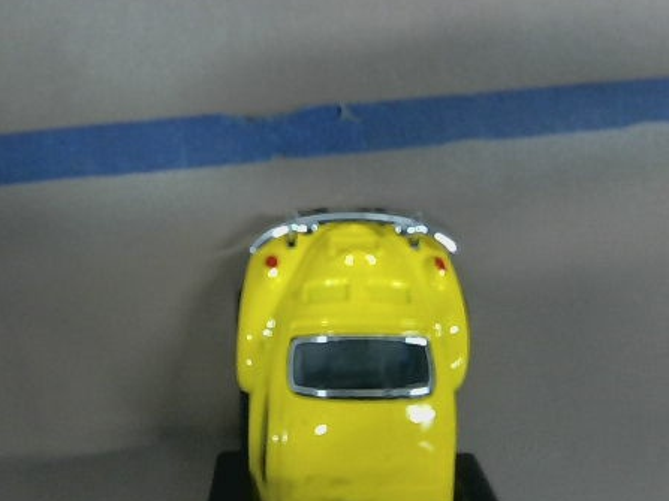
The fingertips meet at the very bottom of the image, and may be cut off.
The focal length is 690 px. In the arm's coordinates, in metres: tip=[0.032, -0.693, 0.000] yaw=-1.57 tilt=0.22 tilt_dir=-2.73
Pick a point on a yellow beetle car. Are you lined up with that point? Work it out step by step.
Yellow beetle car: at (353, 337)
Spot straight below the gripper: (343, 494)
Gap right in the picture ≈ -0.001 m
Gap up in the picture ≈ 0.046 m
Picture right, in the arm's axes = (cos(yaw), sin(yaw)) = (cos(-1.57), sin(-1.57)) = (0.001, -1.000)
Picture up, in the arm's axes = (-sin(yaw), cos(yaw)) = (1.000, 0.001)
Move = gap right × picture right + gap up × picture up = -0.001 × (0.001, -1.000) + 0.046 × (1.000, 0.001) = (0.046, 0.001) m
Target = tip + move = (0.032, -0.693) + (0.046, 0.001) = (0.078, -0.692) m
Distance to move = √(0.046² + 0.001²) = 0.046 m
Lined up (within 0.02 m)? 0.046 ≥ 0.02, so no
